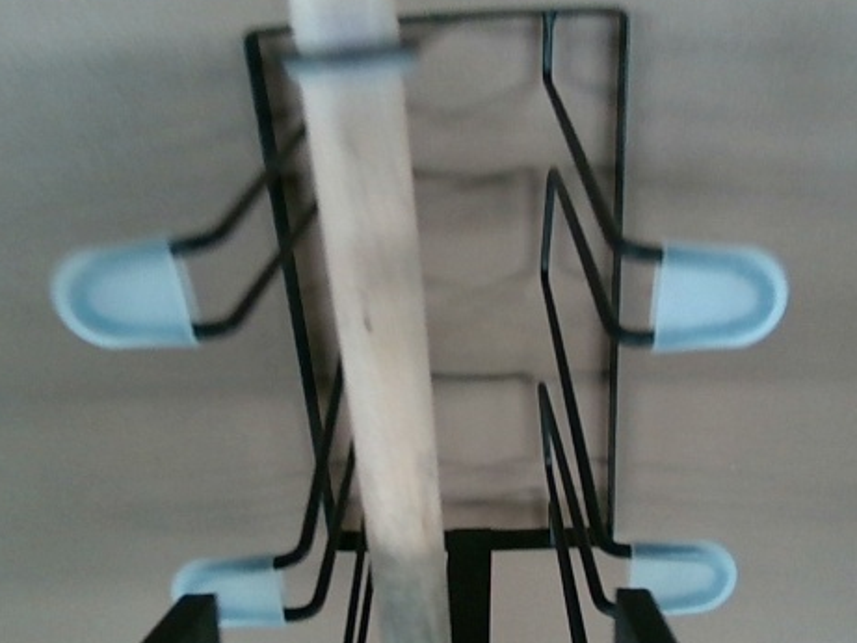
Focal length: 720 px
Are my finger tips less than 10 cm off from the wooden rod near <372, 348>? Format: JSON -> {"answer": true}
